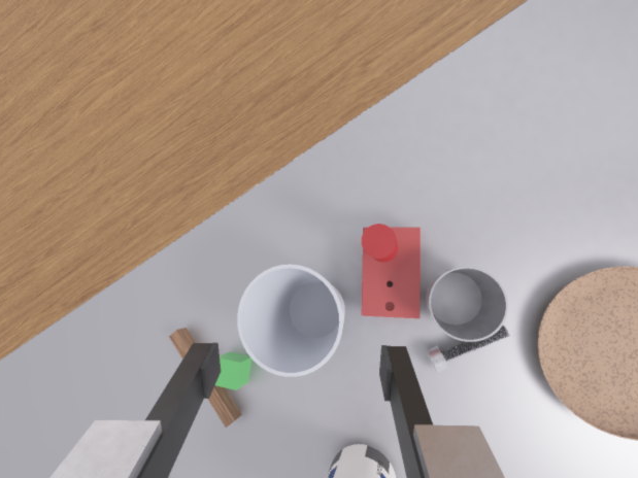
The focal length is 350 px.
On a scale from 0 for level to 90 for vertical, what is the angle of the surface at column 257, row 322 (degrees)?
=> 81
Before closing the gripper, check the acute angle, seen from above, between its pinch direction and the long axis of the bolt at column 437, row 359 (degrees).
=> 26
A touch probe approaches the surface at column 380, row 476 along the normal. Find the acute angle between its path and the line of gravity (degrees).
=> 90
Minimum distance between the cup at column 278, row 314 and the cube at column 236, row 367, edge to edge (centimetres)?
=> 5.3
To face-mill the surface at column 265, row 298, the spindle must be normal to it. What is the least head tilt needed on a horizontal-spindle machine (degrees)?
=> 9
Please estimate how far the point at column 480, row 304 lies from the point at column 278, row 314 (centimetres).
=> 19.9
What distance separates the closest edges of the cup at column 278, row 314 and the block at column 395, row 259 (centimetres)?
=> 1.6
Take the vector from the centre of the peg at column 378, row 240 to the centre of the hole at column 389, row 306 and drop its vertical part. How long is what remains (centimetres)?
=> 5.4
